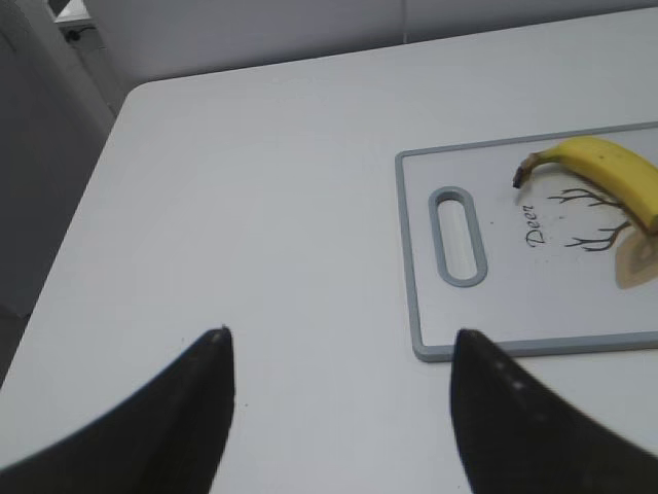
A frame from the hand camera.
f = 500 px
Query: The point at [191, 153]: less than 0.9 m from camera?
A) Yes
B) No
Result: A
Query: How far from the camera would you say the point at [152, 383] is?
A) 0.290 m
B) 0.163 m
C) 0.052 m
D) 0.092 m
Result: D
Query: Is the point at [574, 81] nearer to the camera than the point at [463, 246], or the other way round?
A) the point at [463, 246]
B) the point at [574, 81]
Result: A
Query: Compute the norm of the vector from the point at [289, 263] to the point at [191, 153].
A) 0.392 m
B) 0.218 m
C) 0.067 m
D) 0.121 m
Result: B
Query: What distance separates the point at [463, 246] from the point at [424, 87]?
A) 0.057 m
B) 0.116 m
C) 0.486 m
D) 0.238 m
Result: D
